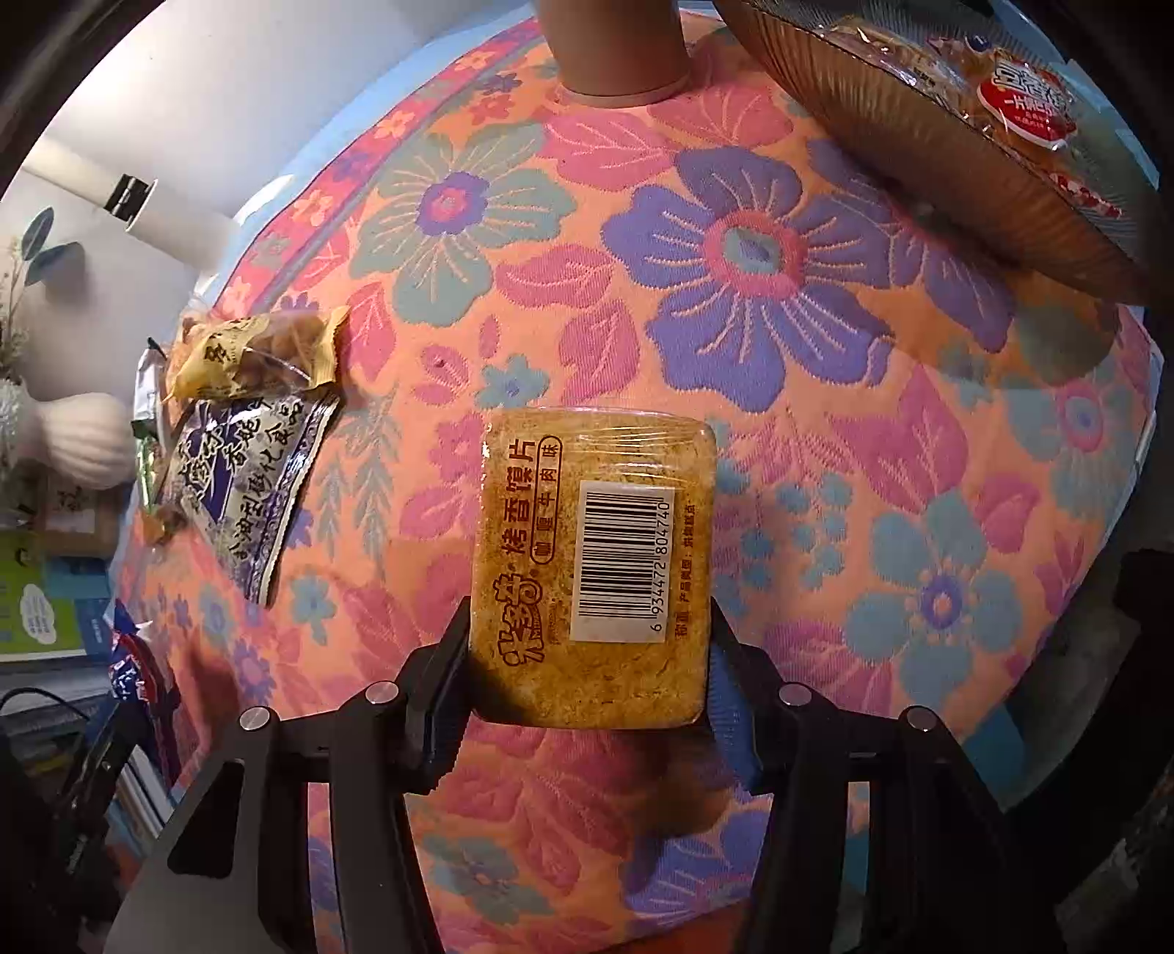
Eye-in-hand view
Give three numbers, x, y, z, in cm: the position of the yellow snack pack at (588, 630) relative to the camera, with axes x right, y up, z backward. (0.1, -3.0, -9.3)
